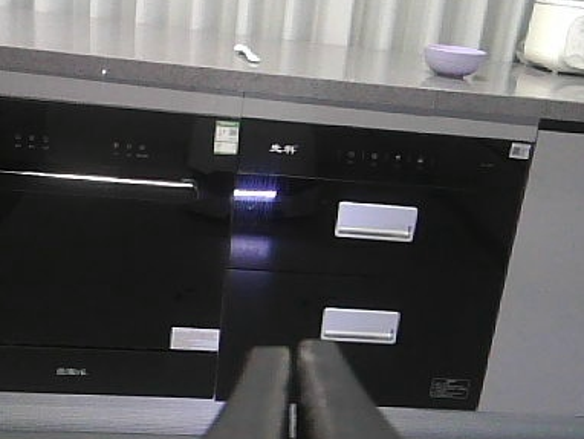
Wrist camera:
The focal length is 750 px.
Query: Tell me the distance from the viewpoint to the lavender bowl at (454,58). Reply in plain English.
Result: Around 155cm.
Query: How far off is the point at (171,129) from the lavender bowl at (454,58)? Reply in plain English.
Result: ~60cm
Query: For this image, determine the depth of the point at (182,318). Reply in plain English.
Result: Estimated at 154cm.
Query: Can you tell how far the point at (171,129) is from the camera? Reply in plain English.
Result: Roughly 140cm.
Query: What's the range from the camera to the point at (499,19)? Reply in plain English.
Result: Depth: 205cm.
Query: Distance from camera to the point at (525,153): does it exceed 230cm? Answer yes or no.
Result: No
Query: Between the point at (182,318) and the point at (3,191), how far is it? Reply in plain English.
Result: roughly 42cm
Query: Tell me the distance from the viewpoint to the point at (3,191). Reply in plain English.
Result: Maybe 140cm.
